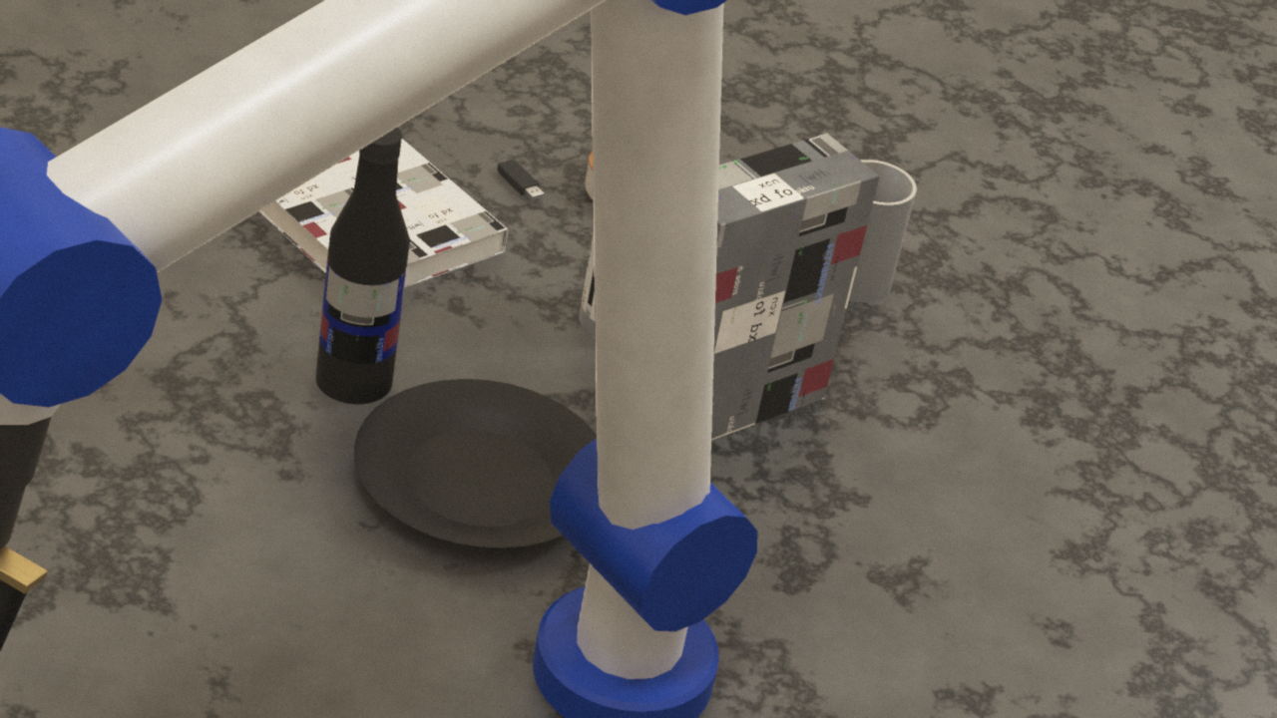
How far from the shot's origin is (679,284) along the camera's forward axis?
1.604m

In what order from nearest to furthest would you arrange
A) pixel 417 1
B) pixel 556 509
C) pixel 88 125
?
pixel 417 1
pixel 556 509
pixel 88 125

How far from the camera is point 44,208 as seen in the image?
4.222 ft

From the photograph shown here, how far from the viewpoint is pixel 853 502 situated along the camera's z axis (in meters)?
2.077

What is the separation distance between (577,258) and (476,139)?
0.187 meters

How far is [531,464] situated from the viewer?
2048mm

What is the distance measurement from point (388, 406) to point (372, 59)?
72.5 cm

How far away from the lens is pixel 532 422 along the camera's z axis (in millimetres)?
2076

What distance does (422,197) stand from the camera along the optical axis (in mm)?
2267

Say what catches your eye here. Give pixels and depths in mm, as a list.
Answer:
- plate [470, 460]: 2041 mm
- box [784, 275]: 2040 mm

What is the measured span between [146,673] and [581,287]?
0.577m

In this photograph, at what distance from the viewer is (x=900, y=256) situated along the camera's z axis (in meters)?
2.350

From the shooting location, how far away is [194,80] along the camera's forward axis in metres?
1.351

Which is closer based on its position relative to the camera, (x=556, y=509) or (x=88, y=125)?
(x=556, y=509)

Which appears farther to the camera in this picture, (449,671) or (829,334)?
(829,334)

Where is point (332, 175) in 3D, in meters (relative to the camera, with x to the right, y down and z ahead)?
(-0.258, -0.155, 2.273)

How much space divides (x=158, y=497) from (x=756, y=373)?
46.9 cm

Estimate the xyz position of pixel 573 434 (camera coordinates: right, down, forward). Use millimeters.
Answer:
(-50, 58, 2064)
